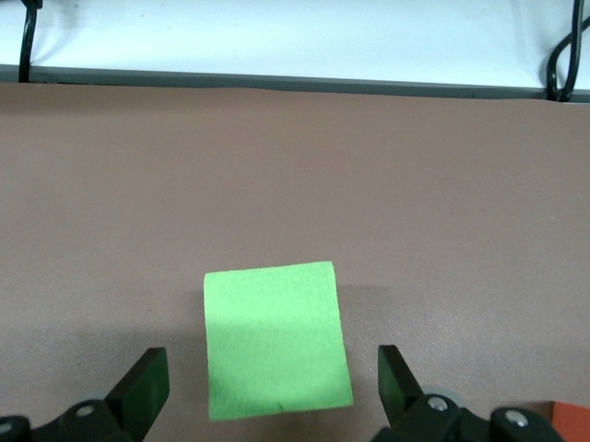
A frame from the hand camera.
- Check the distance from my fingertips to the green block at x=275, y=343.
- 1.5 cm.
